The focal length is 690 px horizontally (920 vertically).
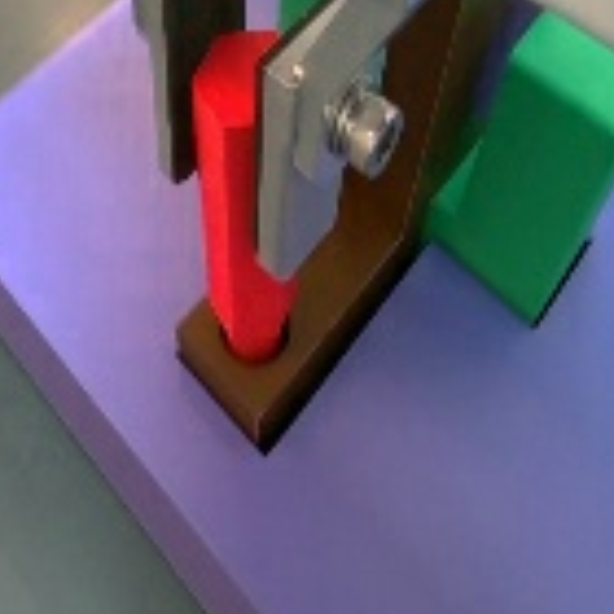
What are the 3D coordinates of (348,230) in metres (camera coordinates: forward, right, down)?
(0.198, 0.011, -0.016)

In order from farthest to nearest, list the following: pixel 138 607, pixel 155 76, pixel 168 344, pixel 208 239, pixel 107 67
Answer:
pixel 107 67 > pixel 138 607 > pixel 168 344 > pixel 208 239 > pixel 155 76

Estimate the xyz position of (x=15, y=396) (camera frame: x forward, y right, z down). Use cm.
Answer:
(23.3, -10.4, 2.4)

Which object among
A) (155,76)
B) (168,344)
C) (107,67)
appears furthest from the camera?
(107,67)

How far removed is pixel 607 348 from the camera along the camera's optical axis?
20.3cm

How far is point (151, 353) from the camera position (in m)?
0.19

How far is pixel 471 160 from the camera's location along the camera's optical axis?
0.21 metres

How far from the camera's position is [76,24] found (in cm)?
31.6

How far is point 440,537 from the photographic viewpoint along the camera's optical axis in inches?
6.84

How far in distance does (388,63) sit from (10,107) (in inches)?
5.02

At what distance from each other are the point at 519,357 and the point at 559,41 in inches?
2.51

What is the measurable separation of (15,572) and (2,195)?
9.1cm

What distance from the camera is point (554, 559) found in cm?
17.5

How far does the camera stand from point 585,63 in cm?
16.8

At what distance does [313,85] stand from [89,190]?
4.39 inches

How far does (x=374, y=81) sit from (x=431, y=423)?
83 millimetres

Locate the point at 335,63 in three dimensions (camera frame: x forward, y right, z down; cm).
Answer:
(11.9, 0.4, -3.1)

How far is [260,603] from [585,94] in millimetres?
114

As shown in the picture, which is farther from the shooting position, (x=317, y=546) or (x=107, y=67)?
(x=107, y=67)

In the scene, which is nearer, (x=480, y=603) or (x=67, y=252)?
(x=480, y=603)

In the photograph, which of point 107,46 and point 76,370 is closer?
point 76,370

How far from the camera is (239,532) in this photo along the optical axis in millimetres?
168

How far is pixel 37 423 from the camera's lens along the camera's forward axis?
0.23 meters
